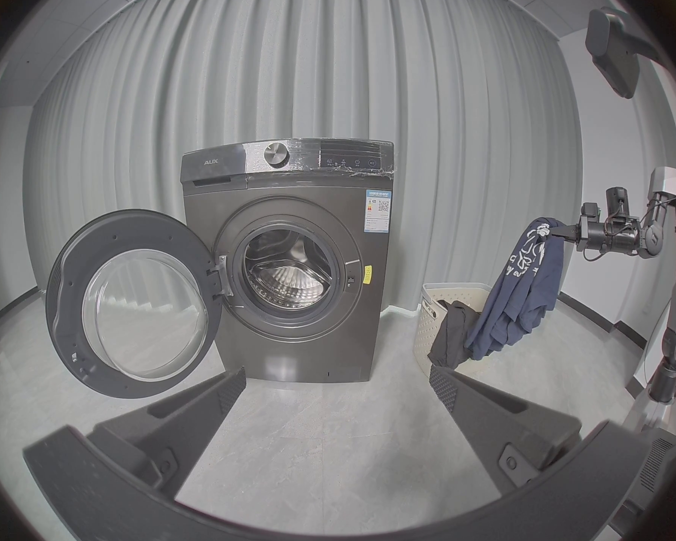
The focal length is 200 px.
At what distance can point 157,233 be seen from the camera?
331 mm

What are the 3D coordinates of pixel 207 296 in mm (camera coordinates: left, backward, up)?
(363, -477, -72)

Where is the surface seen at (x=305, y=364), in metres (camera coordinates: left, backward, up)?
(0.117, -0.667, -0.341)

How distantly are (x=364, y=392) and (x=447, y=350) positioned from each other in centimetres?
35.4

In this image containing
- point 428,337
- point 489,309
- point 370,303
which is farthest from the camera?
point 428,337

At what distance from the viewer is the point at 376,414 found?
1.955 feet

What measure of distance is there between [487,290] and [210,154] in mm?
1200

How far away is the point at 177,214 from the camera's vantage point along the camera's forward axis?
911 mm

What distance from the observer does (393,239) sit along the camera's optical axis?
107.7cm

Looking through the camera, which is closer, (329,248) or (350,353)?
(329,248)

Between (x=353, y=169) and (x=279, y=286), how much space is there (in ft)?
1.90

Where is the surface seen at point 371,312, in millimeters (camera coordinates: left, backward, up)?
(-105, -598, -129)

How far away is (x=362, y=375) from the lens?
70.0 cm

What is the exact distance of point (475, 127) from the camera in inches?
33.24

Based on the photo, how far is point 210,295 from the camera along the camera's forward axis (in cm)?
48.9

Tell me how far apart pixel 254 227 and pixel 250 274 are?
8.18 inches

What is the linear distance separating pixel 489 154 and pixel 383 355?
4.329ft

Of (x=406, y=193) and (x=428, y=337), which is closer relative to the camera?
(x=428, y=337)

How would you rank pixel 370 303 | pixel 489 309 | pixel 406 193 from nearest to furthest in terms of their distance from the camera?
1. pixel 489 309
2. pixel 370 303
3. pixel 406 193

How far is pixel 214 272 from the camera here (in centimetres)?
49.9

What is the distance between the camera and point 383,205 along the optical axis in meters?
0.49

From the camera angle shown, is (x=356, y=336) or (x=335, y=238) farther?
(x=356, y=336)

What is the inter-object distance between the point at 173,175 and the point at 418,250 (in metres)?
1.49
